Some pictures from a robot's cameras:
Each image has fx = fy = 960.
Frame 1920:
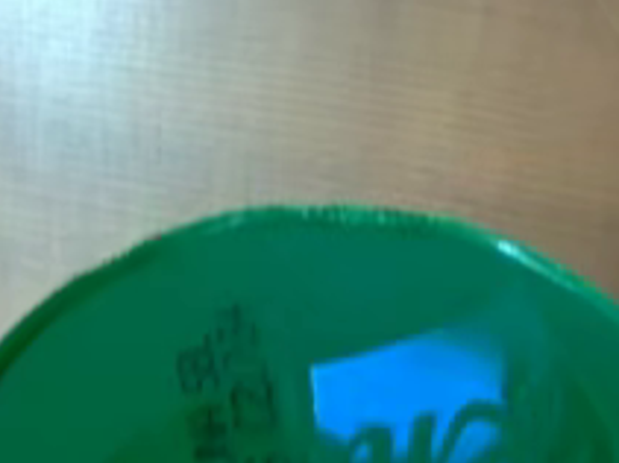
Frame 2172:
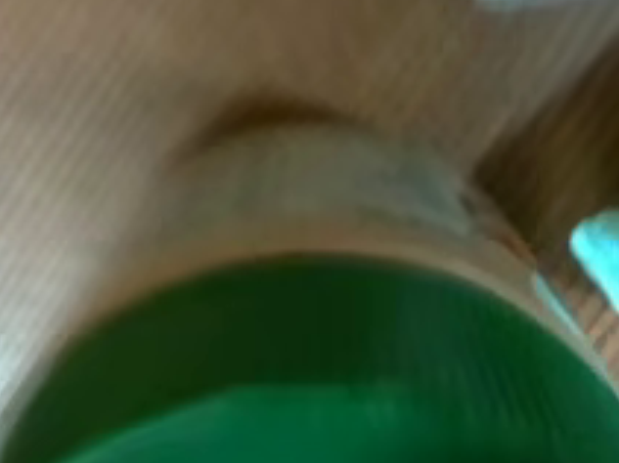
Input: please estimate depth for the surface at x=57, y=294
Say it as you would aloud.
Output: fifteen centimetres
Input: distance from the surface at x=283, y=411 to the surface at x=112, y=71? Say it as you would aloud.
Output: nine centimetres
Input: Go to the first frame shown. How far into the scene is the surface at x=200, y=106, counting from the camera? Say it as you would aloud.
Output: twenty centimetres
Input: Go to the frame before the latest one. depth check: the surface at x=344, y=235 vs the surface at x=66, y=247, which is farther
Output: the surface at x=66, y=247
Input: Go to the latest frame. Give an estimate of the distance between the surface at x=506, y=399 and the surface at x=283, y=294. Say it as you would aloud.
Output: two centimetres
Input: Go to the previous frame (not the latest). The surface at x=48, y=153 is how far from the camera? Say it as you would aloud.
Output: twenty-one centimetres
